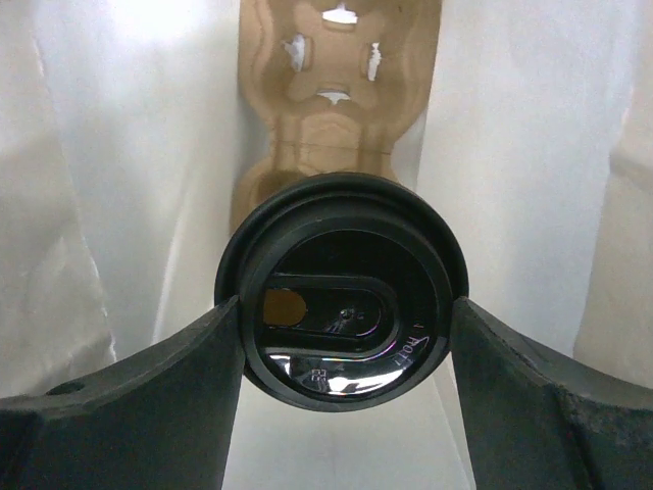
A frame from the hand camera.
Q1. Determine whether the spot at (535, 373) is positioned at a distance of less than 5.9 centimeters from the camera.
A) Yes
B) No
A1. B)

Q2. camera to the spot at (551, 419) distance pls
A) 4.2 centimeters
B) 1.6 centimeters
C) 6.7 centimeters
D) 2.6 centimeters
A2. C)

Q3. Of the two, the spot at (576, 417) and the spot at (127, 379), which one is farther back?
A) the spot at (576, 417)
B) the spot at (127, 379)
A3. B)

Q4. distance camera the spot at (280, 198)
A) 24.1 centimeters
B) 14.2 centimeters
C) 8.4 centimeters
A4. B)

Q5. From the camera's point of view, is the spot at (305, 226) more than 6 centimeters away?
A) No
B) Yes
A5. B)

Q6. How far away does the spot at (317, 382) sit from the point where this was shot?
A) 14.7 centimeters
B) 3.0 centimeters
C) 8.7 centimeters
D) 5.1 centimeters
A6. A)

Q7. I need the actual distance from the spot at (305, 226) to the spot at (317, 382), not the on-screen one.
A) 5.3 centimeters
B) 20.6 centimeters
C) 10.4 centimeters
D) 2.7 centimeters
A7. A)

